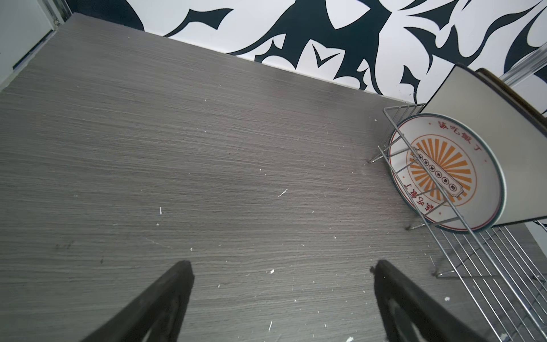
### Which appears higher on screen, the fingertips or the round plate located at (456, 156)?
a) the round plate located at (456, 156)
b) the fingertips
a

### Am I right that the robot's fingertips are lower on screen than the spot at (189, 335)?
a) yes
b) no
b

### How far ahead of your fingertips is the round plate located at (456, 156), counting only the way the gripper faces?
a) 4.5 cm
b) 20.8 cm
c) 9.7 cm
b

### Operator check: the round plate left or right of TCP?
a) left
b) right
b

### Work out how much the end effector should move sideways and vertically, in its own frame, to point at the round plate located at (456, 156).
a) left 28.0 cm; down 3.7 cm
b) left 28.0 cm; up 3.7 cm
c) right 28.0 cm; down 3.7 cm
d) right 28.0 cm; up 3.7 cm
c

